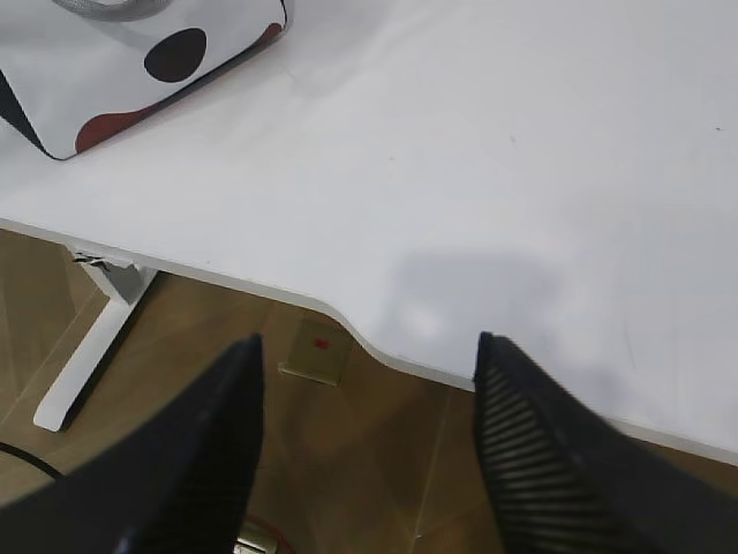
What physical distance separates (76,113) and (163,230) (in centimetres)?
11.6

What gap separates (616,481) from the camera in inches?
2.74

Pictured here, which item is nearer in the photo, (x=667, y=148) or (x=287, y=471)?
(x=667, y=148)

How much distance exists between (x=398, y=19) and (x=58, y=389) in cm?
104.3

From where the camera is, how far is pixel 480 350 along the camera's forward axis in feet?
0.38

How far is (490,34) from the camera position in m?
0.51

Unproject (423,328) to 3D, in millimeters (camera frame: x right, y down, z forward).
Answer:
(32, 44, 348)

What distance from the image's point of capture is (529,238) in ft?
1.25

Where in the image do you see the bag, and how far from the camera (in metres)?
[140, 81], 0.439 metres

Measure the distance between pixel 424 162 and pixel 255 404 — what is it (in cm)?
33.7

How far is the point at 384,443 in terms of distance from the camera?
1.14m

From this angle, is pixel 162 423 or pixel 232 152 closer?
pixel 162 423

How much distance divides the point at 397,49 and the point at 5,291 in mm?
1249

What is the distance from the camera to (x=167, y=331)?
127.8 centimetres

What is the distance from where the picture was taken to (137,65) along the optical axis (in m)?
0.43

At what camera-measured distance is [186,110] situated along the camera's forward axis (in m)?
0.47

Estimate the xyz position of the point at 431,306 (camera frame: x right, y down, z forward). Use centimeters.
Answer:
(3.8, 3.2, 35.6)
